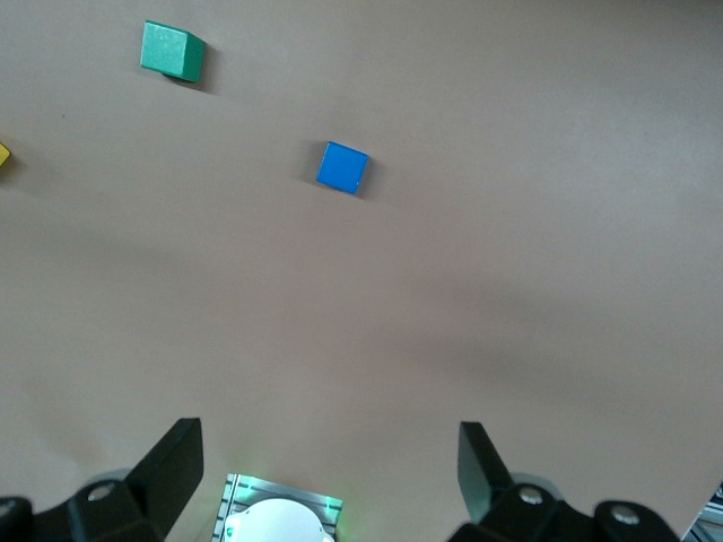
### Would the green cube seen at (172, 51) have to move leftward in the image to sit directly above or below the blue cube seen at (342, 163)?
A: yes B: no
B

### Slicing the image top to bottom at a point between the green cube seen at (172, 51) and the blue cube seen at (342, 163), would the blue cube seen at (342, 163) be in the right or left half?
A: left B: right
B

